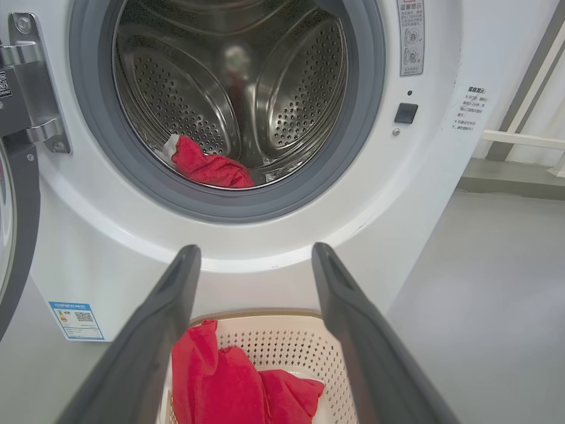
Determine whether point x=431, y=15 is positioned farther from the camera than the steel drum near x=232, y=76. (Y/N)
N
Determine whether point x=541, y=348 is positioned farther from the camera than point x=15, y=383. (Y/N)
Y
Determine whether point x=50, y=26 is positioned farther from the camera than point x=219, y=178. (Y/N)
N
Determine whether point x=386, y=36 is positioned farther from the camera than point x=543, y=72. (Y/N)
N
